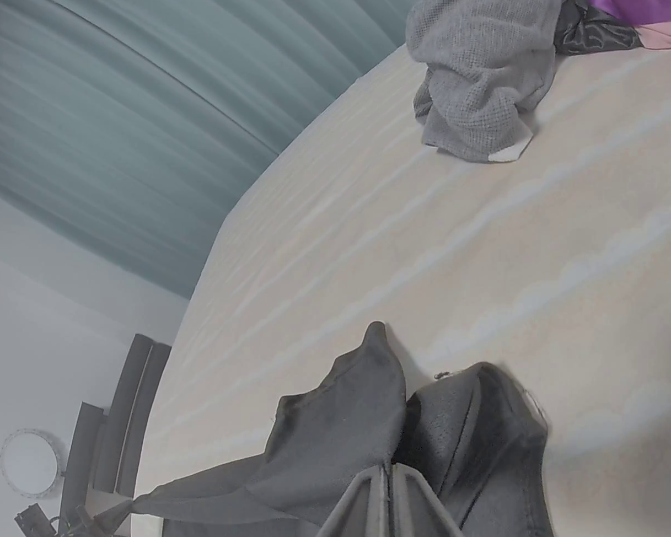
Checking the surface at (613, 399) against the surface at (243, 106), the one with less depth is the surface at (613, 399).
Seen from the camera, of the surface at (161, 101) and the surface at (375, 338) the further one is the surface at (161, 101).
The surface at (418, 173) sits twenty-nine centimetres from the camera.
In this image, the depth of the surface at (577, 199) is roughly fourteen centimetres.
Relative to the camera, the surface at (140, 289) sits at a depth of two hundred twenty-four centimetres.
